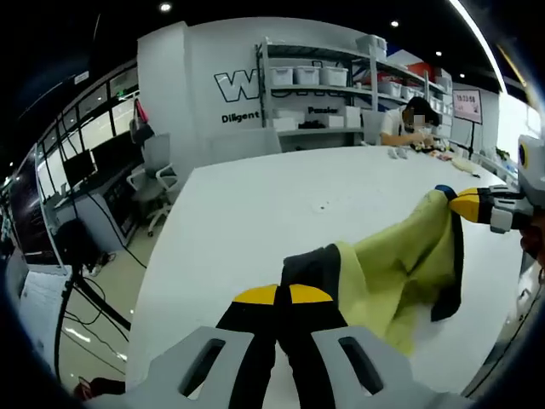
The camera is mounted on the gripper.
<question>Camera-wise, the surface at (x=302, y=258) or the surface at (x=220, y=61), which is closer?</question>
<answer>the surface at (x=302, y=258)</answer>
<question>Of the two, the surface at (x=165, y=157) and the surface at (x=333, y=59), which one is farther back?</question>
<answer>the surface at (x=333, y=59)</answer>
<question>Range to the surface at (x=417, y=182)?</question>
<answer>0.60 metres</answer>
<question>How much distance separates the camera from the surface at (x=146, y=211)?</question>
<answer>1.71 metres</answer>
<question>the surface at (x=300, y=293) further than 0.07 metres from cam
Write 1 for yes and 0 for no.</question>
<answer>1</answer>
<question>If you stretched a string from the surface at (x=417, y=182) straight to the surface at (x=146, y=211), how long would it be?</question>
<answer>2.41 metres</answer>
